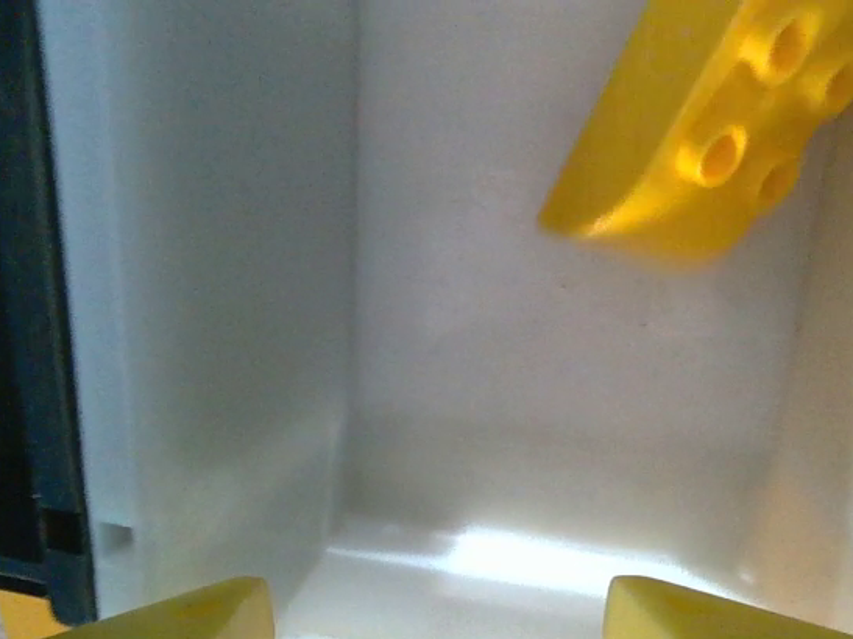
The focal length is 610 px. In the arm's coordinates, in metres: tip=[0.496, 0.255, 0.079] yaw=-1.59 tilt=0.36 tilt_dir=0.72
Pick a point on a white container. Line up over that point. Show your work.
White container: pixel (551, 405)
Spot straight below the gripper: (496, 473)
Offset right in the picture ~ 0.013 m
Offset up in the picture ~ 0.017 m
Picture right, in the arm's axes = (cos(yaw), sin(yaw)) = (cos(-1.59), sin(-1.59)) = (-0.019, -1.000)
Picture up, in the arm's axes = (-sin(yaw), cos(yaw)) = (1.000, -0.019)
Move = offset right * picture right + offset up * picture up = 0.013 * (-0.019, -1.000) + 0.017 * (1.000, -0.019) = (0.017, -0.013) m
New position = tip + move = (0.496, 0.255) + (0.017, -0.013) = (0.513, 0.242) m
Length of the move = sqrt(0.017**2 + (-0.013)**2) = 0.021 m
Lined up before moving (within 0.02 m)? 0.021 >= 0.02, so no
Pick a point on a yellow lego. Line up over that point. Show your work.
Yellow lego: pixel (722, 131)
Spot straight below the gripper: (496, 473)
Offset right in the picture ~ 0.043 m
Offset up in the picture ~ 0.073 m
Picture right, in the arm's axes = (cos(yaw), sin(yaw)) = (cos(-1.59), sin(-1.59)) = (-0.019, -1.000)
Picture up, in the arm's axes = (-sin(yaw), cos(yaw)) = (1.000, -0.019)
Move = offset right * picture right + offset up * picture up = 0.043 * (-0.019, -1.000) + 0.073 * (1.000, -0.019) = (0.072, -0.044) m
New position = tip + move = (0.496, 0.255) + (0.072, -0.044) = (0.568, 0.211) m
Length of the move = sqrt(0.072**2 + (-0.044)**2) = 0.084 m
Lined up before moving (within 0.02 m)? 0.084 >= 0.02, so no
